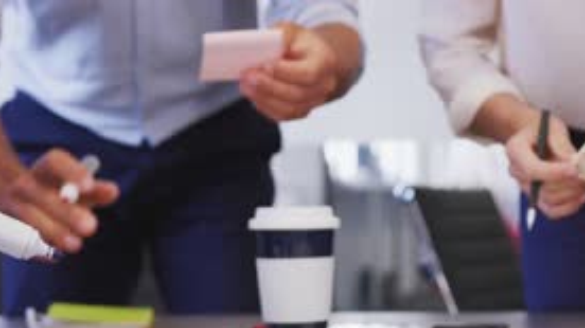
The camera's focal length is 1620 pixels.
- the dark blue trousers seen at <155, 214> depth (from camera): 1.84 meters.
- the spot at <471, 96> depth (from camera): 1.74 meters.
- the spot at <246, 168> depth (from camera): 1.87 meters.
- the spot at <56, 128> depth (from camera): 1.83 meters.
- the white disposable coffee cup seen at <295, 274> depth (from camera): 1.47 meters.
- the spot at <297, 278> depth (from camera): 1.47 meters.
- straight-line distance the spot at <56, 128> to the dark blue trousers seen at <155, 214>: 0.15 meters.
